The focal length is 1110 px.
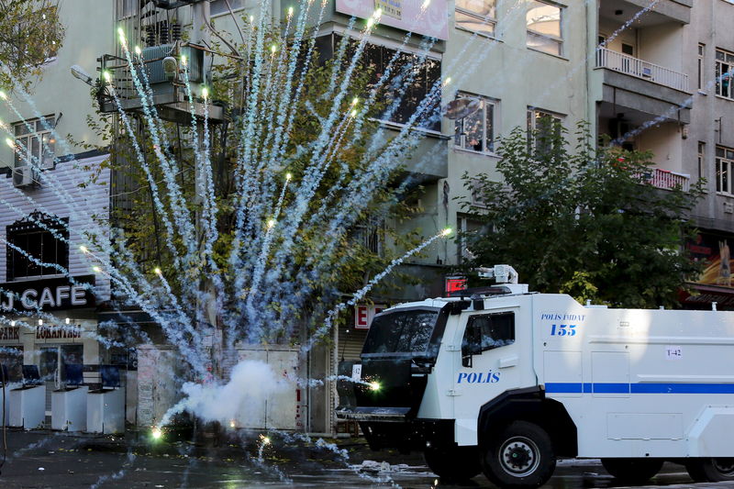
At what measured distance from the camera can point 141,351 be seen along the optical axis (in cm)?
2067

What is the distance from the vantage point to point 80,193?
26531mm

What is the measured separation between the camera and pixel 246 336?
21.5m

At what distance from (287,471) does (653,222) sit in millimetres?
10531

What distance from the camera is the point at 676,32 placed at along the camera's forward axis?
31.3m

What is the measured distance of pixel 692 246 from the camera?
30.8m

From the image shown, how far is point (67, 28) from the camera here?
2833 centimetres

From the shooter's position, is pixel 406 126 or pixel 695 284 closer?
pixel 406 126

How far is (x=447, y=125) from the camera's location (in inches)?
1006

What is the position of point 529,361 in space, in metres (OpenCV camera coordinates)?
(2.17, 1.56, 14.75)

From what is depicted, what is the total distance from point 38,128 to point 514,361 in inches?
722

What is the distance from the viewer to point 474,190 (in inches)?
1004

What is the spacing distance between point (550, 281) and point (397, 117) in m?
4.92

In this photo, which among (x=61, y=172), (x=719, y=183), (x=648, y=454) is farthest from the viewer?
(x=719, y=183)

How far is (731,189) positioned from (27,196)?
19974 mm

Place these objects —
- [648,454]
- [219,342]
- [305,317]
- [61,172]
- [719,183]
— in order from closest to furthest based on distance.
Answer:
[648,454] < [219,342] < [305,317] < [61,172] < [719,183]

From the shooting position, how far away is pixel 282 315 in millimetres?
21625

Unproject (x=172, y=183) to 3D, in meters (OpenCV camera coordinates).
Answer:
(-3.64, -1.13, 20.69)

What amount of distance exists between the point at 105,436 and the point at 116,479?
26.6 ft

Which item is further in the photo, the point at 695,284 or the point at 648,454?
the point at 695,284

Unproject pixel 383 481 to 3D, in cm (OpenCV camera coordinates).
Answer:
(23, 324, 1519)

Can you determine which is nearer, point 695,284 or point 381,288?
point 381,288

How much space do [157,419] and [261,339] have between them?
102 inches
